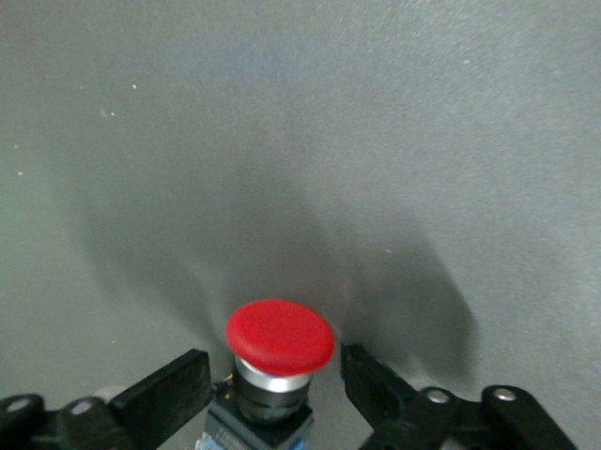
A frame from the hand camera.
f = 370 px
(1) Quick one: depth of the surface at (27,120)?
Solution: 0.177 metres or so.
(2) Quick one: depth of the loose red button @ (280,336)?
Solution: 0.124 metres or so.
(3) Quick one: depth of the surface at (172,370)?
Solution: 0.125 metres or so.
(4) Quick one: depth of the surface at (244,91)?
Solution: 0.137 metres or so.
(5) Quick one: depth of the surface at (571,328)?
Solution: 0.118 metres or so.
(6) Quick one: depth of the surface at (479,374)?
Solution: 0.130 metres or so.
